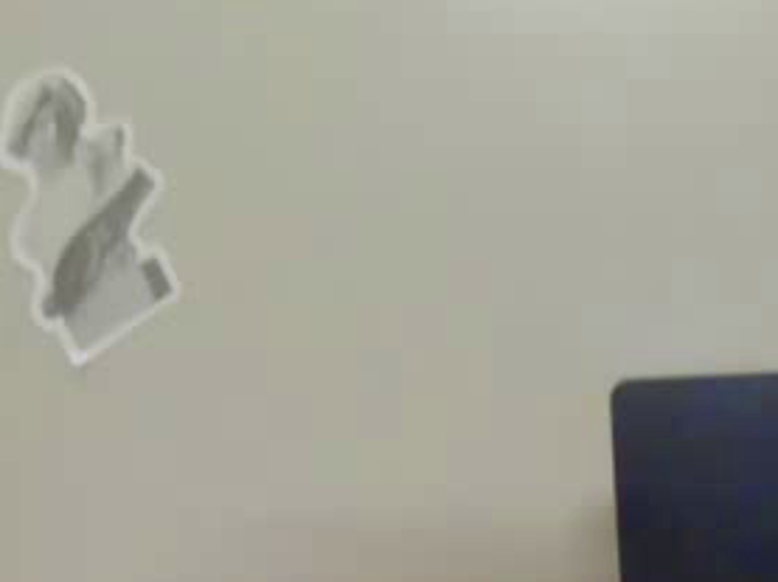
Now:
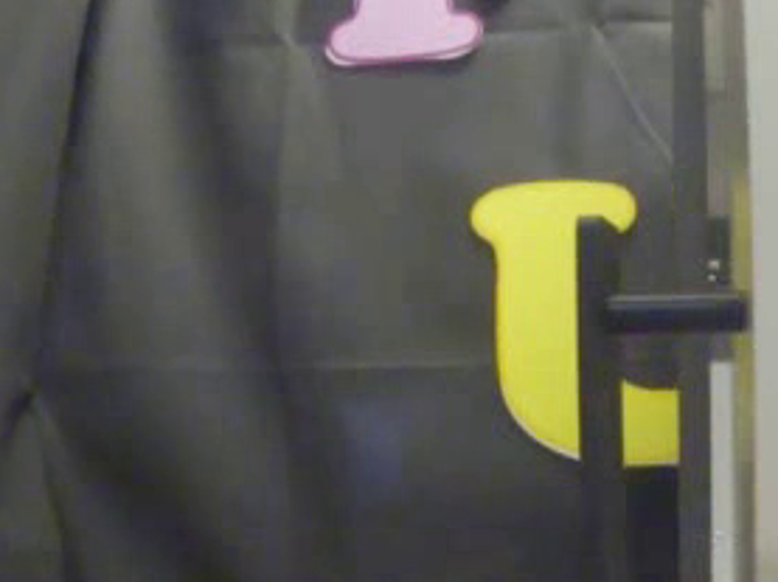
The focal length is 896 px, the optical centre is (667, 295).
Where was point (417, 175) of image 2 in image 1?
hidden
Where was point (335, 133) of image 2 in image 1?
hidden
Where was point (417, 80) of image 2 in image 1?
hidden
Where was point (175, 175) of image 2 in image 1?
out of view
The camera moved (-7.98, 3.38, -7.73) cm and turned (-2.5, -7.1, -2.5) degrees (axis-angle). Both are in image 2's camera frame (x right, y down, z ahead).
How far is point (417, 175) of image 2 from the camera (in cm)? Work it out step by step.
Match in image 1: hidden, so can't triangulate
Estimated depth ≈ 86.9 cm
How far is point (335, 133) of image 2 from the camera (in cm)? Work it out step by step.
Match in image 1: hidden, so can't triangulate
Estimated depth ≈ 85.6 cm
